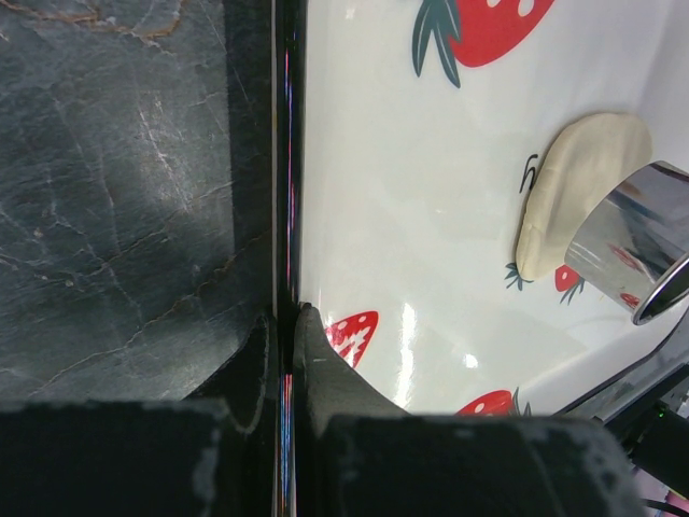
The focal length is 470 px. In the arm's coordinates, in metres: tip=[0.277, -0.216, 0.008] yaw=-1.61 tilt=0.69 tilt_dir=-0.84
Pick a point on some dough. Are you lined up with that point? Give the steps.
Dough: pixel (601, 148)
Where the gripper would land if it went straight down: (280, 311)
Error right in the picture: about 0.162 m
Error up in the picture: about 0.038 m
Picture right, in the arm's axes = (cos(yaw), sin(yaw)) = (cos(-1.61), sin(-1.61)) = (-0.039, -0.999)
Picture up, in the arm's axes = (-sin(yaw), cos(yaw)) = (0.999, -0.039)
Move = error right * picture right + error up * picture up = 0.162 * (-0.039, -0.999) + 0.038 * (0.999, -0.039) = (0.032, -0.163) m
New position = tip + move = (0.277, -0.216) + (0.032, -0.163) = (0.309, -0.379) m
Distance to move = sqrt(0.032^2 + (-0.163)^2) = 0.166 m
Lined up (within 0.02 m)? 0.166 >= 0.02, so no
